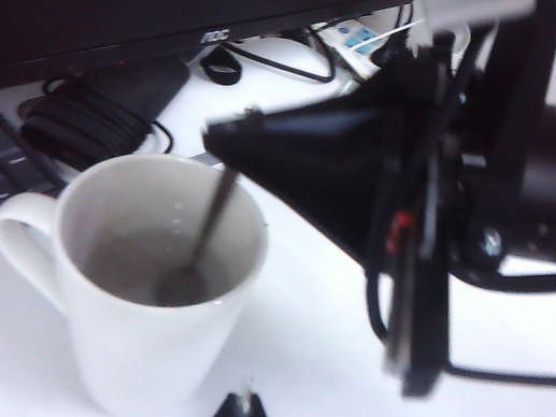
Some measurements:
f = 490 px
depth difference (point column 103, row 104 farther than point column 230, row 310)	0.175 m
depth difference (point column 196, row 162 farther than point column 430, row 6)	0.106 m
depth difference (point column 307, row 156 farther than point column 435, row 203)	0.029 m
